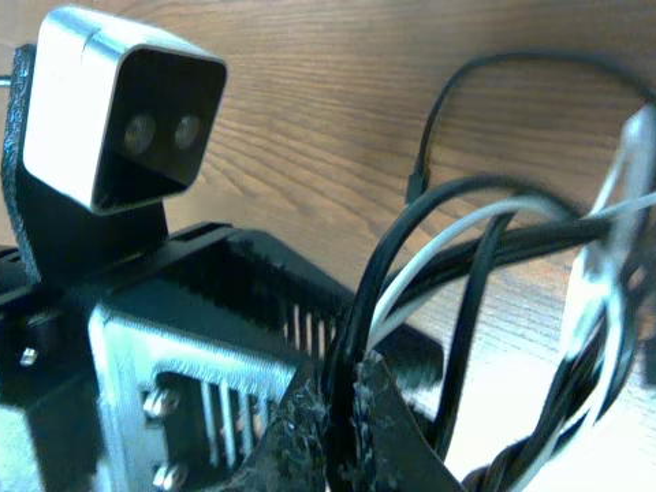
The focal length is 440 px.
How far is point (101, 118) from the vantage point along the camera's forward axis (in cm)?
9.4

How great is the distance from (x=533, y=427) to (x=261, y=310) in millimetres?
183

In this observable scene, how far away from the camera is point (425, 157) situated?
0.981 feet

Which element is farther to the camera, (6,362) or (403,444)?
(6,362)

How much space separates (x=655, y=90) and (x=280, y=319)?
210 millimetres

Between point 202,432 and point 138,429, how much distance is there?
0.049 feet

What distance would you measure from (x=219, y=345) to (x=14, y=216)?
2.52 inches

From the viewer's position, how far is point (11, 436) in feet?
0.324

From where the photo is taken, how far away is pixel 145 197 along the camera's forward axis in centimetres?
11.7

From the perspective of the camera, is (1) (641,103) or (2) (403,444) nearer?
(2) (403,444)

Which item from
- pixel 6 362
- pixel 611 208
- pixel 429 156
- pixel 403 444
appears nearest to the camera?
pixel 403 444

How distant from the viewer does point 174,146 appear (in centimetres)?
11.7

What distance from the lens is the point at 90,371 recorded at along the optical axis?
10.9 centimetres

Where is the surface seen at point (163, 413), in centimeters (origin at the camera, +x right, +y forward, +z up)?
(-3.8, 10.2, -3.9)

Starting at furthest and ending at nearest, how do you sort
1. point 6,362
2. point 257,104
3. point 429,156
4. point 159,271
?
point 257,104 > point 429,156 > point 159,271 > point 6,362

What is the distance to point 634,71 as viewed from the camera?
0.713ft

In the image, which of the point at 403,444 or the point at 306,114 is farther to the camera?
the point at 306,114

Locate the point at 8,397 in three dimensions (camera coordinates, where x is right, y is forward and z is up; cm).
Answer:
(-7.1, 9.8, -3.4)

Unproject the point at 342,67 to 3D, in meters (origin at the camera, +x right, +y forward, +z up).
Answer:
(0.012, 0.357, 0.144)

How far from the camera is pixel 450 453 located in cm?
27.6

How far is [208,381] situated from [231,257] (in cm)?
5.6

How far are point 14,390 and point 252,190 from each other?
34.4cm

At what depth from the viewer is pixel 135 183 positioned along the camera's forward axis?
11.1cm
